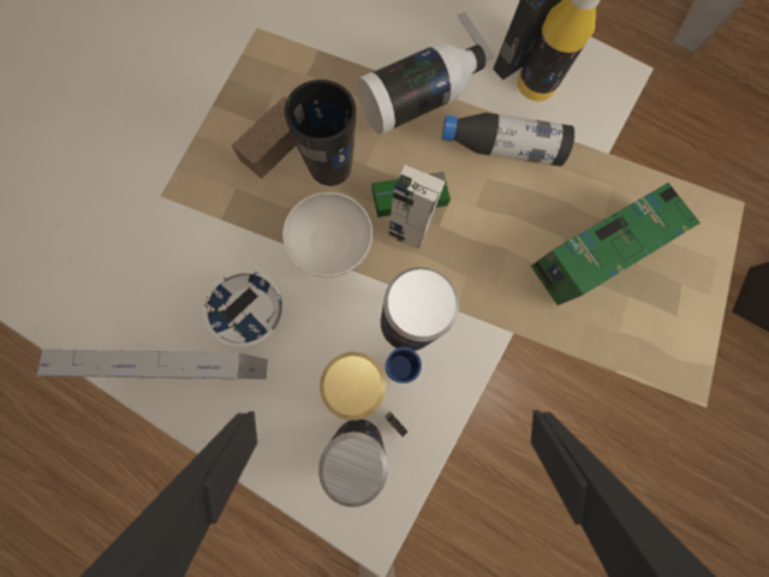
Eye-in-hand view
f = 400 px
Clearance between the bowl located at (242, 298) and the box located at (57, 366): 0.4 inches
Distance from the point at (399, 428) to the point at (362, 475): 3.7 inches
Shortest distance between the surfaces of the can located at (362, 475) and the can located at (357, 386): 0.3 inches
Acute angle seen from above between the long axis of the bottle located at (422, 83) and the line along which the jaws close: 29 deg
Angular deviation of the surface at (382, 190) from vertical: 90 deg
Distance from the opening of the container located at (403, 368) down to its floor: 2.3 inches
